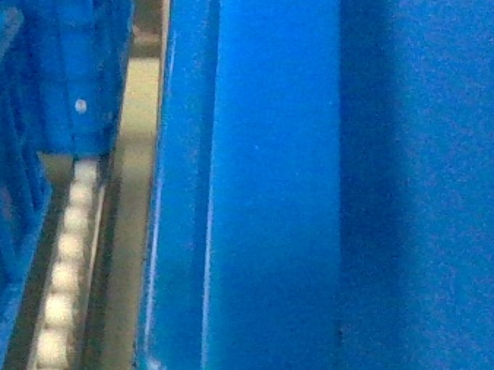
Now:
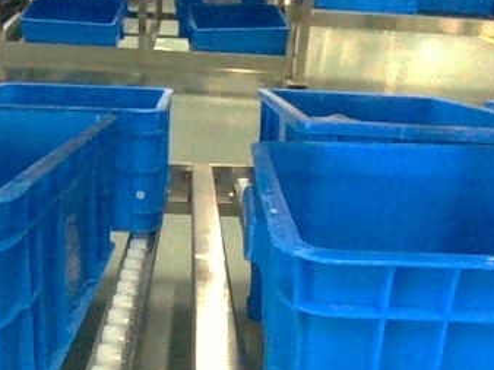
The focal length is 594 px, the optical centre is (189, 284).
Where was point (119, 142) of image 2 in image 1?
[40, 38]
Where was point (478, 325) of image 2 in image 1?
out of view
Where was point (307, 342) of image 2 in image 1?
out of view
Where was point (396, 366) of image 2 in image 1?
out of view
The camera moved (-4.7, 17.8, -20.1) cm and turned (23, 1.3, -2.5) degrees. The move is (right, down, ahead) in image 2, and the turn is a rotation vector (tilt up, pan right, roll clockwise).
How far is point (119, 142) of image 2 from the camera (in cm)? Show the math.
Match in image 1: (40, 38)
Lens distortion: small
With the camera's turn undone = (40, 38) rotated by (-23, -1.3, 2.5) degrees = (43, 283)
Shift in y = 283 - 142 = 141 px
Pixels from centre = 283 - 284 = -1 px
Depth = (focal length * move down - pixels from centre * move ahead) / shift = (594 * 17.8 - (-1) * (-20.1)) / 141 = (10573.2 - 20.1) / 141 = 10553.1 / 141 = 74.8 cm
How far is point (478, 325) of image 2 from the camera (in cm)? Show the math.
Match in image 1: out of view, so can't triangulate
Depth by eye ~ 27.1 cm
